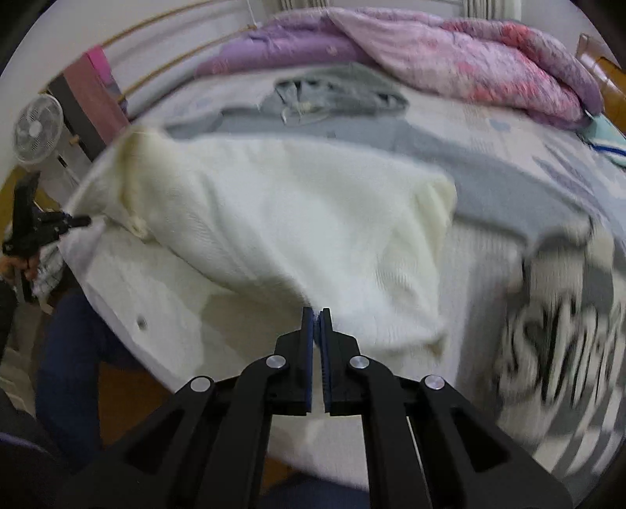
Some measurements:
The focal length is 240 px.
Using depth, how far is the surface at 202,93 from the surface at 191,208? -> 30.7 inches
How far does the camera sit from the surface at 446,193? -> 8.5 inches
Nearer to camera: the surface at 293,372, or the surface at 395,248? -> the surface at 293,372
For my depth test, please say which of the surface at 416,304 and the surface at 202,93 is the farther object. -> the surface at 202,93
